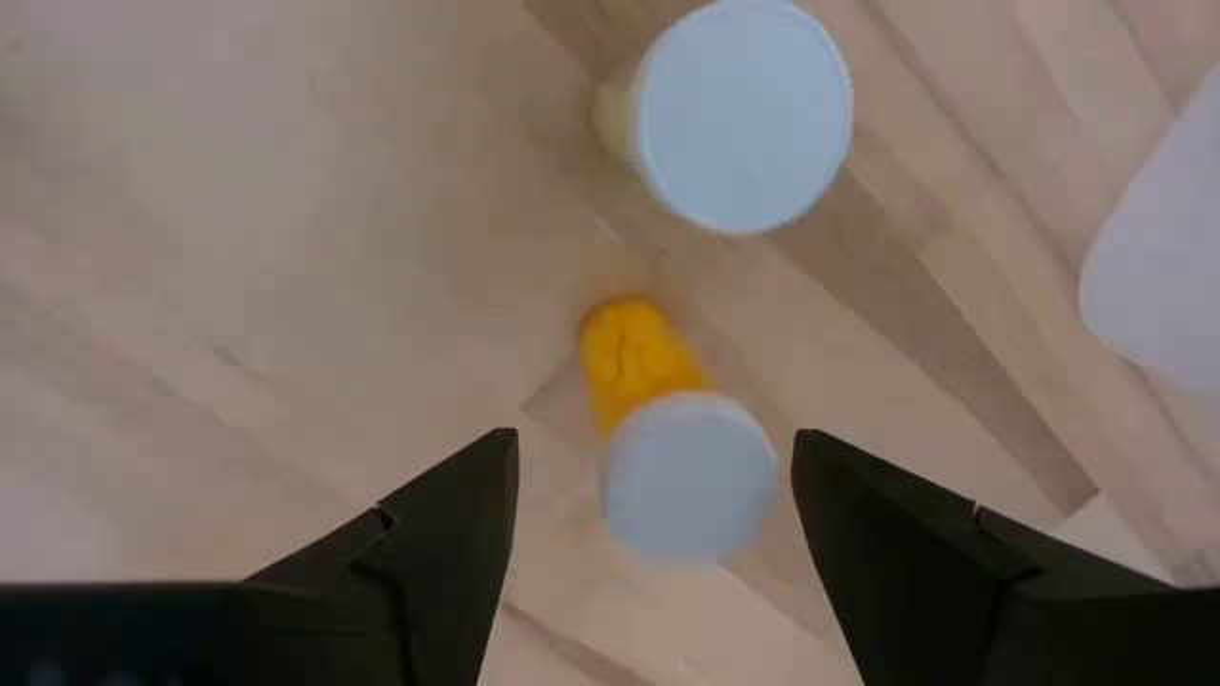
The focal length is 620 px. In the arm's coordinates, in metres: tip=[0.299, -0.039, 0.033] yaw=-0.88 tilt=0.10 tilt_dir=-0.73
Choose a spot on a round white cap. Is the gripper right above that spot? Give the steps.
Round white cap: at (744, 84)
Going straight down, the gripper lands at: (664, 452)
Gap right in the image ≈ 0.003 m
Gap up in the image ≈ 0.059 m
Image right, in the arm's axes = (cos(yaw), sin(yaw)) = (cos(-0.88), sin(-0.88)) = (0.637, -0.771)
Image up, in the arm's axes = (-sin(yaw), cos(yaw)) = (0.771, 0.637)
Move = gap right × image right + gap up × image up = 0.003 × (0.637, -0.771) + 0.059 × (0.771, 0.637) = (0.047, 0.035) m
Target = tip + move = (0.299, -0.039) + (0.047, 0.035) = (0.346, -0.004) m
Distance to move = √(0.047² + 0.035²) = 0.059 m
Lined up (within 0.02 m)? 0.059 ≥ 0.02, so no
